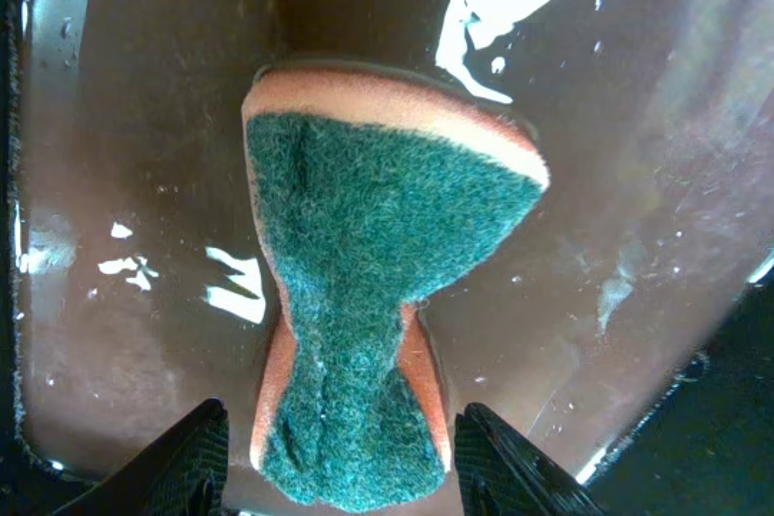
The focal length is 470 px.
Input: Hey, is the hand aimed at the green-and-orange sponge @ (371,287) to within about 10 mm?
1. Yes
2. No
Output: 2. No
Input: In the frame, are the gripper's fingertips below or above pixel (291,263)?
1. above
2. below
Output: 2. below
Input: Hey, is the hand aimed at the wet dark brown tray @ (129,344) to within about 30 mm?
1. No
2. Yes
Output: 1. No
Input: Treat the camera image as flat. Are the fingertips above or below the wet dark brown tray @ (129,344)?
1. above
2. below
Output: 2. below
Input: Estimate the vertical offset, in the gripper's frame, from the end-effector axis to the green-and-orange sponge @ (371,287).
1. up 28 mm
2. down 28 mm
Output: 1. up 28 mm
